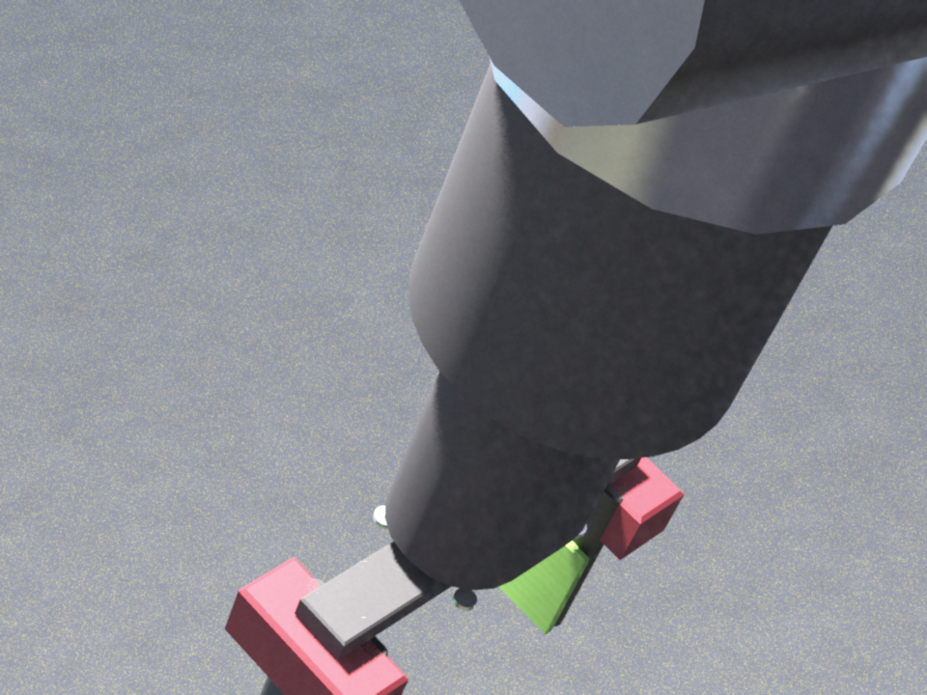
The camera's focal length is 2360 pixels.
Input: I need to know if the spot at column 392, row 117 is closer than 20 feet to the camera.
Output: Yes.
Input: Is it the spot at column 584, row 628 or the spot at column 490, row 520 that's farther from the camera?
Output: The spot at column 584, row 628.
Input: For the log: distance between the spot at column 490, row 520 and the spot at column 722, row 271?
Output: 0.3 feet.
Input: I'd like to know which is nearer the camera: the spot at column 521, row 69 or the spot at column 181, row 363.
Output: The spot at column 521, row 69.
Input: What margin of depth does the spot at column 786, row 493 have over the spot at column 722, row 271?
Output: 7.1 feet.
